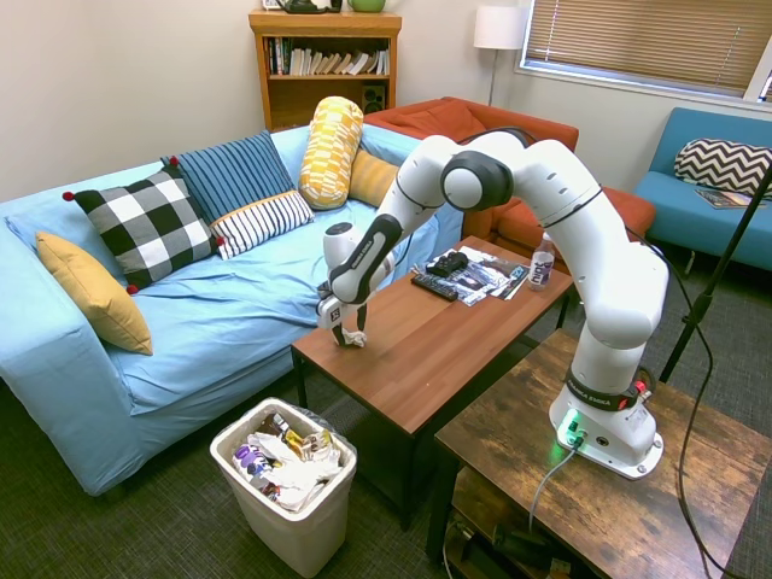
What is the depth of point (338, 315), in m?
1.225
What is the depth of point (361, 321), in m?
1.345
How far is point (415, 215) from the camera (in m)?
0.945
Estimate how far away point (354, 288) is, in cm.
104.3
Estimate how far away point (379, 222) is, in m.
0.955
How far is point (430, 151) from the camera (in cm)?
87.0
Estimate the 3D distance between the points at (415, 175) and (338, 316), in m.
0.469
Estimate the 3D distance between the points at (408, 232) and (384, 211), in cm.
6.3
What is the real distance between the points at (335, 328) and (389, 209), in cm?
42.4
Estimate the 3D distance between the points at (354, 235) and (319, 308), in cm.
20.4
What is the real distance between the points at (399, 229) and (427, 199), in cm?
8.1
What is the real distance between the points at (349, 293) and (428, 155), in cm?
35.0
